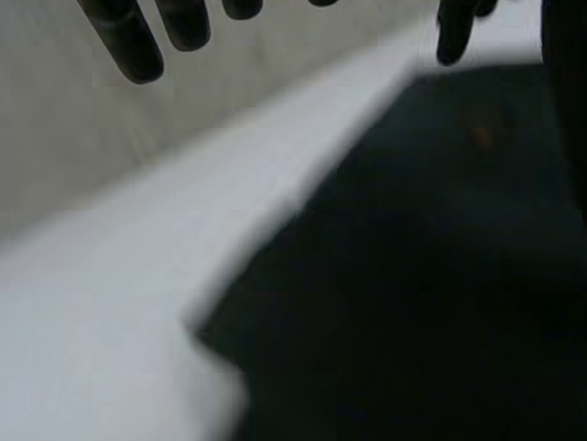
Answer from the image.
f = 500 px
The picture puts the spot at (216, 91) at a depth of sixty-nine centimetres.
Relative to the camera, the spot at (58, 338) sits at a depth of forty-three centimetres.
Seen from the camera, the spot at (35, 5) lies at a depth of fifty-eight centimetres.
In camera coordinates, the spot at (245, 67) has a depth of seventy centimetres.
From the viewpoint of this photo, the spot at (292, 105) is sixty-eight centimetres away.
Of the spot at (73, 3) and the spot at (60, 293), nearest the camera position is the spot at (60, 293).
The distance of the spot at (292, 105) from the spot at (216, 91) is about eleven centimetres.
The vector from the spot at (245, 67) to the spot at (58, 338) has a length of forty-three centimetres.
